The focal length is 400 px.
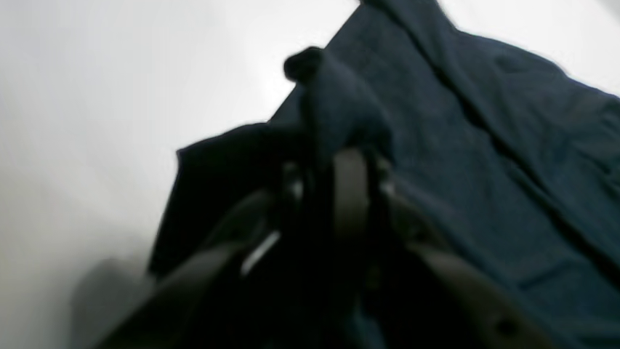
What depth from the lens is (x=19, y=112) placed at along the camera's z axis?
190 millimetres

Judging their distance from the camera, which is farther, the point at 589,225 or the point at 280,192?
the point at 589,225

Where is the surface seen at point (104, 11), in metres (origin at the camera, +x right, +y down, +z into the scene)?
(-0.111, -0.088, 0.225)

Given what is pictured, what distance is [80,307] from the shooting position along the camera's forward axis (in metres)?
0.172

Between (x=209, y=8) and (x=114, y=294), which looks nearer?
(x=114, y=294)

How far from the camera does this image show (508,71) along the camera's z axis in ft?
1.152

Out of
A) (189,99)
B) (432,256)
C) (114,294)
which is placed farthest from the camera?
(189,99)

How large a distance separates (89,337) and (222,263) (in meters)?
0.133

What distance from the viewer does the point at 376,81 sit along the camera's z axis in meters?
0.290

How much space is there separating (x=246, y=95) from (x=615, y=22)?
50.5cm

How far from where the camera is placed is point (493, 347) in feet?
0.179

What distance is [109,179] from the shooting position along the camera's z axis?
195 mm

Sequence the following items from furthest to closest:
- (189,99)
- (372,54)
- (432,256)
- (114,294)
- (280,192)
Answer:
(372,54) > (189,99) > (114,294) > (280,192) > (432,256)

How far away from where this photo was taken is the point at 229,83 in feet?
0.785

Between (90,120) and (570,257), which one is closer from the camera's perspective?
(90,120)

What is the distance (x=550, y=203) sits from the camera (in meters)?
0.311

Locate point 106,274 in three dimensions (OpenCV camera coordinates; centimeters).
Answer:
(-9.2, 4.6, 18.0)

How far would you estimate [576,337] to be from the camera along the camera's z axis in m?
0.282

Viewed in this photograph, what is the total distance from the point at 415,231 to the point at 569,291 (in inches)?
11.39

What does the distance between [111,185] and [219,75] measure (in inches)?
3.45

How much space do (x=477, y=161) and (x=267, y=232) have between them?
255 mm

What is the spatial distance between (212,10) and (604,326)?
0.373 meters

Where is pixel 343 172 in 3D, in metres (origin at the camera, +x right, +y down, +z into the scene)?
(0.009, 0.000, 0.104)
